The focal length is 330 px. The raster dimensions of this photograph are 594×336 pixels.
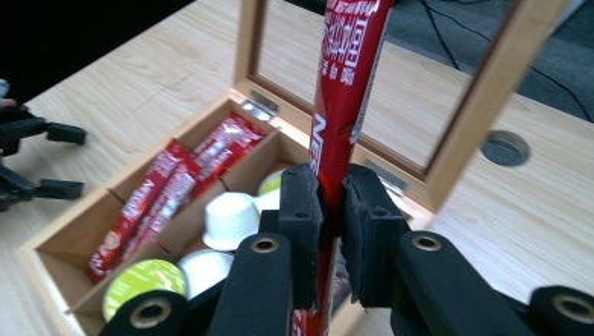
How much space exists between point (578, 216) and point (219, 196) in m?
0.321

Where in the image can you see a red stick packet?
[345,76]

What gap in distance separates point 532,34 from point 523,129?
0.230m

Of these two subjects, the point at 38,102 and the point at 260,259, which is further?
the point at 38,102

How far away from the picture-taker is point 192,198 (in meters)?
0.275

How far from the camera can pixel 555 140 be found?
0.347 m

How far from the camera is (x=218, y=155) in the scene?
31.0 centimetres

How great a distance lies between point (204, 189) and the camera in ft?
0.903

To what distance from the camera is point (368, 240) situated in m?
0.076

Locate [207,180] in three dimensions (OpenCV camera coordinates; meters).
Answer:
(-0.075, 0.010, 0.276)

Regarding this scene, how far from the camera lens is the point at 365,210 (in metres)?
0.079

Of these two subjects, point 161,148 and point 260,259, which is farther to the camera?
point 161,148

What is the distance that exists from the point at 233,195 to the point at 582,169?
13.41 inches

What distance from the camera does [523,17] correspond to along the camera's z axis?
0.552 ft

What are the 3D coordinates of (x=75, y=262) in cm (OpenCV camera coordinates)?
(-19.7, 8.4, 29.0)

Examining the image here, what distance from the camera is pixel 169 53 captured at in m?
0.507

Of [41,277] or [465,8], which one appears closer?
[41,277]

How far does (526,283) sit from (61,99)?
0.599m
